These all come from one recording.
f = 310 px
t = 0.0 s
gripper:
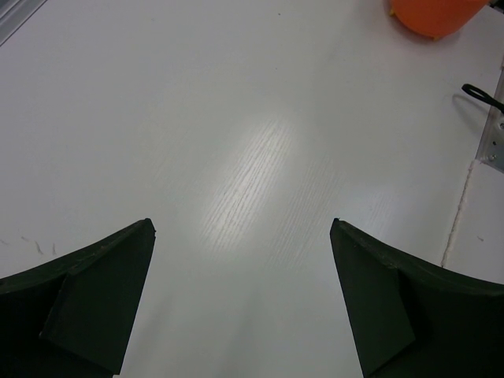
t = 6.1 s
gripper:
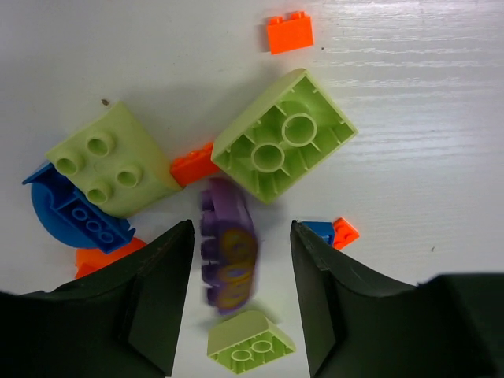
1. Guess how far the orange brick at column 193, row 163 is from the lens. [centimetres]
13.6 centimetres.
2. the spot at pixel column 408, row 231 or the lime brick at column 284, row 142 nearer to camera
The lime brick at column 284, row 142.
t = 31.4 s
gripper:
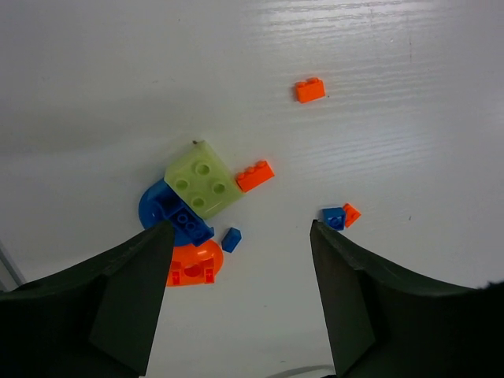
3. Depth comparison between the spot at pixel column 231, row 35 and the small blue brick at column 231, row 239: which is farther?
The small blue brick at column 231, row 239.
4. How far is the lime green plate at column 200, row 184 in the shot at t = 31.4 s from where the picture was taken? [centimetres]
18.9 centimetres.
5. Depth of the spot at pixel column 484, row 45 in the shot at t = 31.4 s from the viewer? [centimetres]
20.0 centimetres.
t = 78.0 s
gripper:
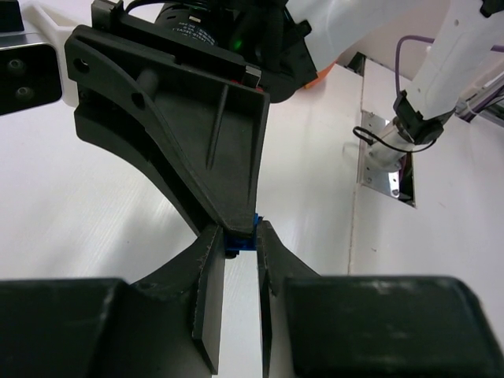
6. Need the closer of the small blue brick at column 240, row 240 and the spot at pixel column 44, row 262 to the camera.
The small blue brick at column 240, row 240.
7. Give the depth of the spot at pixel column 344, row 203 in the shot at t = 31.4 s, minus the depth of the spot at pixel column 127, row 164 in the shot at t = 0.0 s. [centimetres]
-17.1 centimetres.
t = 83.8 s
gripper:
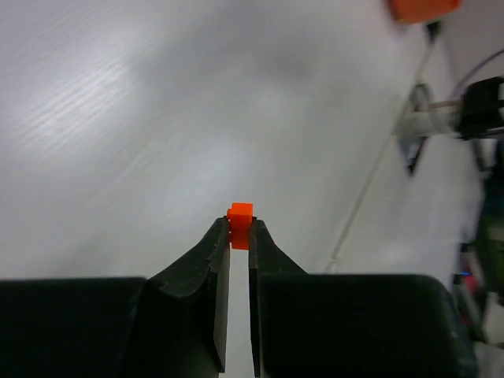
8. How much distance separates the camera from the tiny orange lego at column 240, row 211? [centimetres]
13.8 centimetres.
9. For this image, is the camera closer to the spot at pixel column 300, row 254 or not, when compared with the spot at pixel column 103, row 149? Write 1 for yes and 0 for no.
0
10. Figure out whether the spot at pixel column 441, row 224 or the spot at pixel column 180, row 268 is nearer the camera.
The spot at pixel column 180, row 268.
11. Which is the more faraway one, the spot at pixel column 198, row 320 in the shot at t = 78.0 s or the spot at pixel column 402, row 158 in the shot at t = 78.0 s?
The spot at pixel column 402, row 158 in the shot at t = 78.0 s.
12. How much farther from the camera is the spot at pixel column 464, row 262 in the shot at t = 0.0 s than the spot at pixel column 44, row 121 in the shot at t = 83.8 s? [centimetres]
21.5 centimetres.
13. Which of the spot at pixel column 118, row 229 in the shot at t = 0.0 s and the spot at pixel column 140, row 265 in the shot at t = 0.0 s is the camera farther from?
The spot at pixel column 118, row 229 in the shot at t = 0.0 s.
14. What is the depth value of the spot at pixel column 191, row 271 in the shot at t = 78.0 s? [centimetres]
8.4 centimetres.
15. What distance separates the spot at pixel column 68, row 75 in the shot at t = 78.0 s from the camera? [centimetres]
15.4 centimetres.
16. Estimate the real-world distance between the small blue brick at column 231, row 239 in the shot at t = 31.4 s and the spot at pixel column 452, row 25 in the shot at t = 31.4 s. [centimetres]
20.0 centimetres.
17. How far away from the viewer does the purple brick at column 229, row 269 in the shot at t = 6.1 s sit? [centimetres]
12.8 centimetres.
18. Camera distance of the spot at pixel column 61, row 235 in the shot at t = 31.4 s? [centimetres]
21.0 centimetres.
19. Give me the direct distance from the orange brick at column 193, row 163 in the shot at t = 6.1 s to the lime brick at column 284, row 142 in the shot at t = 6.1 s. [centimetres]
4.2 centimetres.
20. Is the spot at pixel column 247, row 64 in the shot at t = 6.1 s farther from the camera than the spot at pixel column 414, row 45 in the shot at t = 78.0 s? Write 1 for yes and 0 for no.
0
